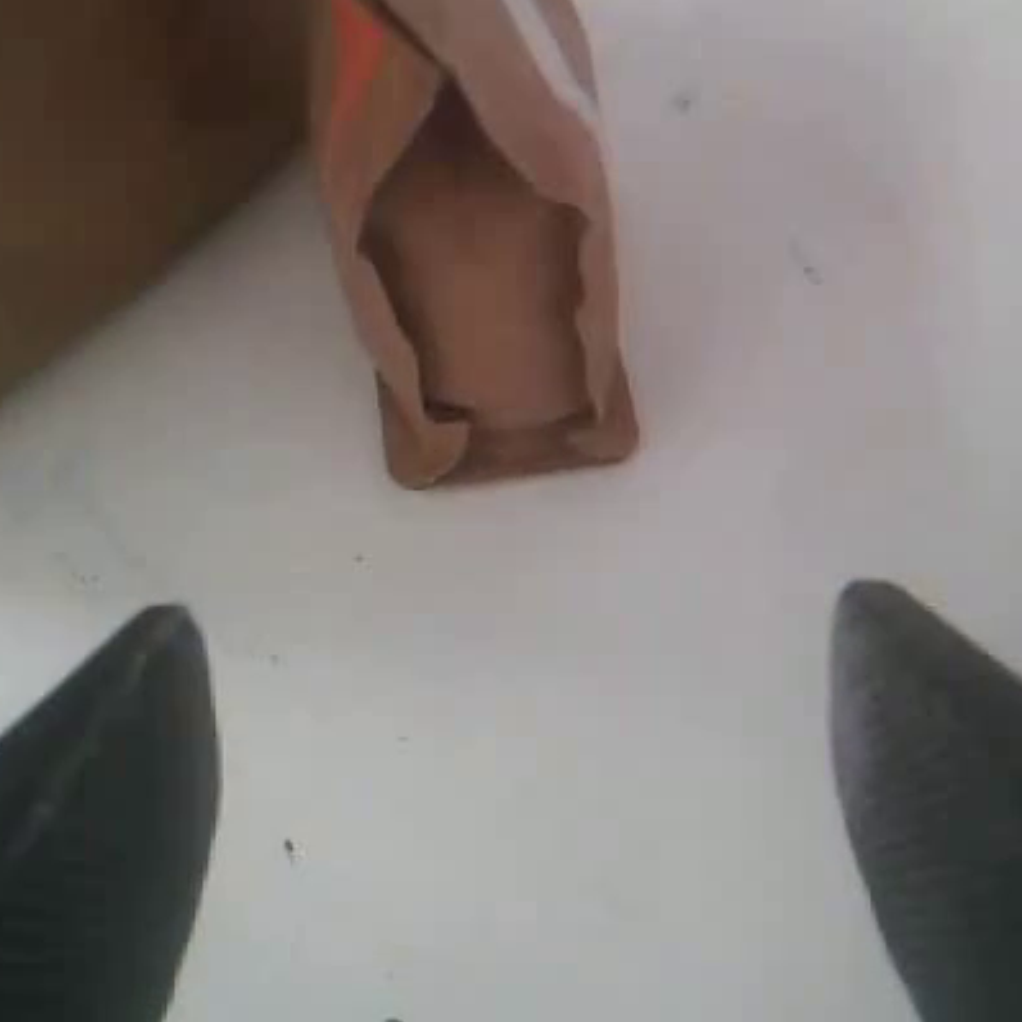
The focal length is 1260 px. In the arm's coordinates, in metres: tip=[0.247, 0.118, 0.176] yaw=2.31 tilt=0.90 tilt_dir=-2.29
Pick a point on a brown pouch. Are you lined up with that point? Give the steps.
Brown pouch: at (453, 62)
Going straight down, the gripper lands at: (587, 939)
Gap right in the picture ≈ -0.013 m
Gap up in the picture ≈ 0.120 m
Picture right, in the arm's axes = (cos(yaw), sin(yaw)) = (cos(2.31), sin(2.31)) = (-0.674, 0.739)
Picture up, in the arm's axes = (-sin(yaw), cos(yaw)) = (-0.739, -0.674)
Move = gap right · picture right + gap up · picture up = -0.013 · (-0.674, 0.739) + 0.120 · (-0.739, -0.674) = (-0.080, -0.090) m
Goal = tip + move = (0.247, 0.118) + (-0.080, -0.090) = (0.167, 0.028) m
Length of the move = √((-0.080)² + (-0.090)²) = 0.120 m
Lined up (within 0.02 m)? 0.120 ≥ 0.02, so no
